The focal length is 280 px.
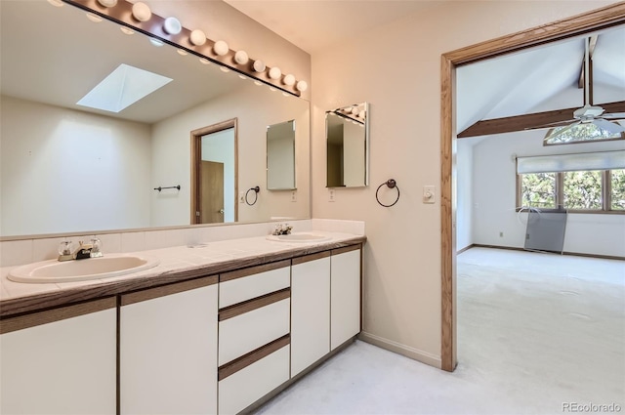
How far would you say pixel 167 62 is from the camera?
5.42 feet

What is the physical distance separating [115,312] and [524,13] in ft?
7.94

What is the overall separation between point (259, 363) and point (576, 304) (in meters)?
3.56

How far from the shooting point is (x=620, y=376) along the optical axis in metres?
1.80

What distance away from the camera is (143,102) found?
5.25ft

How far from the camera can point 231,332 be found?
130 centimetres

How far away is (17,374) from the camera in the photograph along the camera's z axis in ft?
2.57

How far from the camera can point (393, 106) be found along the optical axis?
2.08 m

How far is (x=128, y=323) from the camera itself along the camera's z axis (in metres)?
0.98

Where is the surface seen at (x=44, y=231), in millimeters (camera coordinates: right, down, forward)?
(-1192, 109, 1258)

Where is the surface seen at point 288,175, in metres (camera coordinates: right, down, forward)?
(-0.21, -0.28, 2.46)

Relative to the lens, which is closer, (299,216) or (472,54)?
(472,54)

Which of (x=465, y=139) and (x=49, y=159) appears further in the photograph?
(x=465, y=139)

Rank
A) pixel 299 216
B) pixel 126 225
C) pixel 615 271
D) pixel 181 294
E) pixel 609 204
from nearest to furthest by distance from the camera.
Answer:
pixel 181 294 < pixel 126 225 < pixel 299 216 < pixel 615 271 < pixel 609 204

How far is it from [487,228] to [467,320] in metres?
5.04

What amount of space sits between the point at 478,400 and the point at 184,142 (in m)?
2.27

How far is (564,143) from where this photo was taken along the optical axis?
5.82 m

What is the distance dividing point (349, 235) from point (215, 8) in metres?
1.79

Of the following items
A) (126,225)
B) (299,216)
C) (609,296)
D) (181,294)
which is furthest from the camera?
(609,296)

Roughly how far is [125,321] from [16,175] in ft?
2.79

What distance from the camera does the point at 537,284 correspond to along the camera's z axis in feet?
12.5

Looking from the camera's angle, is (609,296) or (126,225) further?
(609,296)

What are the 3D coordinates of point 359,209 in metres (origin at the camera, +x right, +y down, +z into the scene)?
(0.38, 0.02, 2.28)
